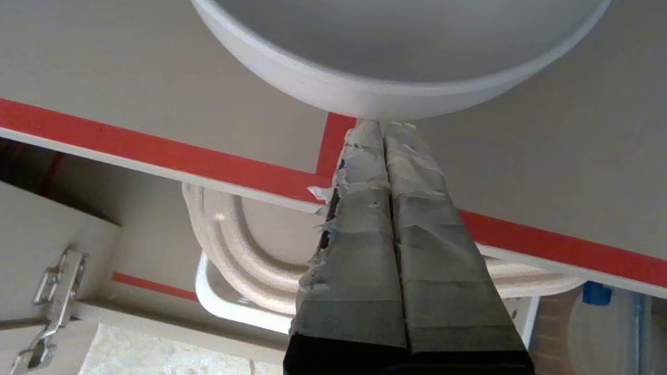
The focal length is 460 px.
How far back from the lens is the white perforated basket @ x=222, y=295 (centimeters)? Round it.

approximately 35 centimeters

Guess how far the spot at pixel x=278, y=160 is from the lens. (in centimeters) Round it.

approximately 15 centimeters

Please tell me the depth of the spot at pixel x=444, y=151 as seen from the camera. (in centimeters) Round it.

approximately 16 centimeters

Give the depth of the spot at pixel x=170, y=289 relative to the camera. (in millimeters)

approximately 544 millimeters

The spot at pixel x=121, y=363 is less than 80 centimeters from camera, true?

yes

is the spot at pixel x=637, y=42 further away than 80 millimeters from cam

yes

